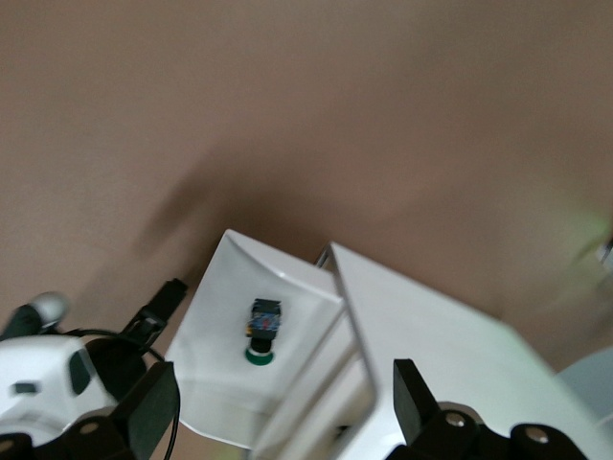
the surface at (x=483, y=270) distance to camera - 57.9 cm.
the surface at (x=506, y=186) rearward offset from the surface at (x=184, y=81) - 8.6 cm.
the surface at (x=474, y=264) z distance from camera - 57.3 cm.
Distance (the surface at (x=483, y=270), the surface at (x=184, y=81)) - 50.4 cm.
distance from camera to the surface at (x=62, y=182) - 47.2 cm.
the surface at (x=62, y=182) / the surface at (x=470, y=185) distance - 54.4 cm.
